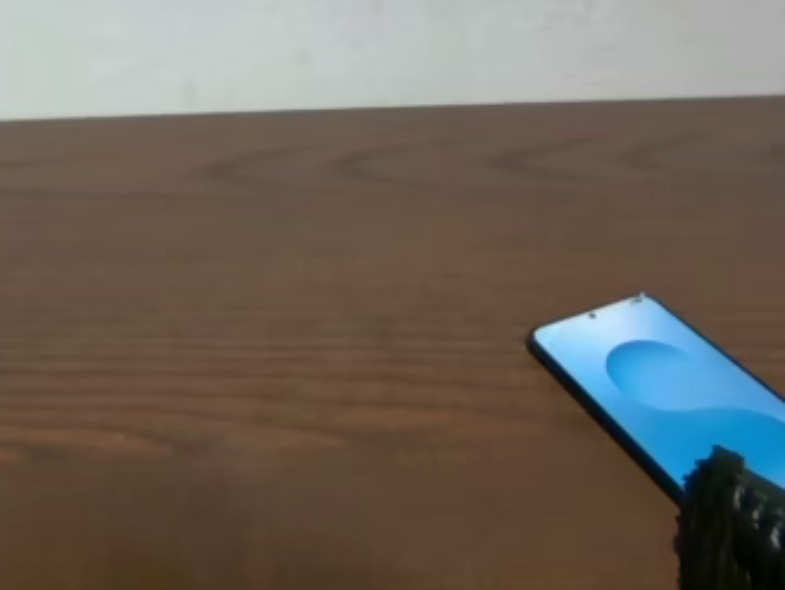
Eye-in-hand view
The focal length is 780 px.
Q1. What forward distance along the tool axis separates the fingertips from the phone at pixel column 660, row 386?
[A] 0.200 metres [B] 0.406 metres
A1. A

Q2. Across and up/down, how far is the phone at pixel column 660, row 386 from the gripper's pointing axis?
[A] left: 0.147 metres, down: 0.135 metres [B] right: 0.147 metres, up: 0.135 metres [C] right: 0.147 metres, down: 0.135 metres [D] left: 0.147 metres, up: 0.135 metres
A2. C

